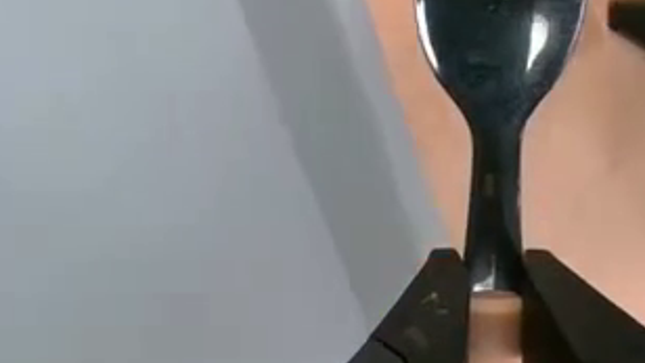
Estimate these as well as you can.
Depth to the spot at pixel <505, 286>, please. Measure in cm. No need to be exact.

9 centimetres from the camera.

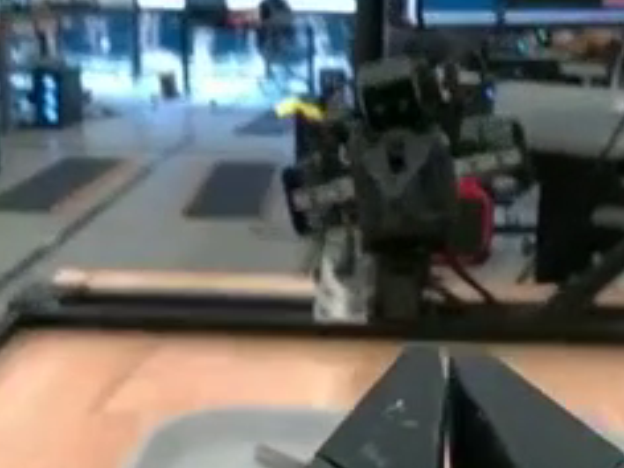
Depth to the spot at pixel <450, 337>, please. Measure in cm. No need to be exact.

82 centimetres from the camera.

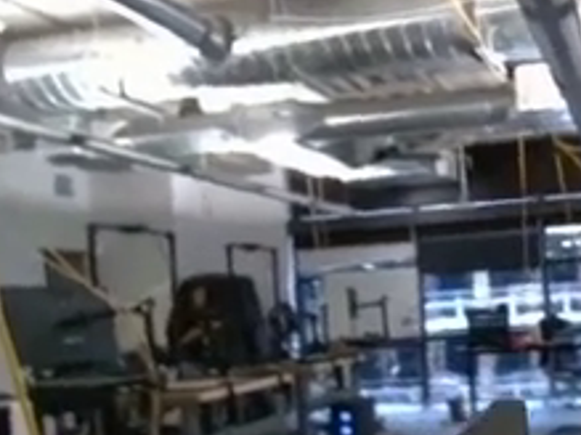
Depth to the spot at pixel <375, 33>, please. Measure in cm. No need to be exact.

449 centimetres from the camera.

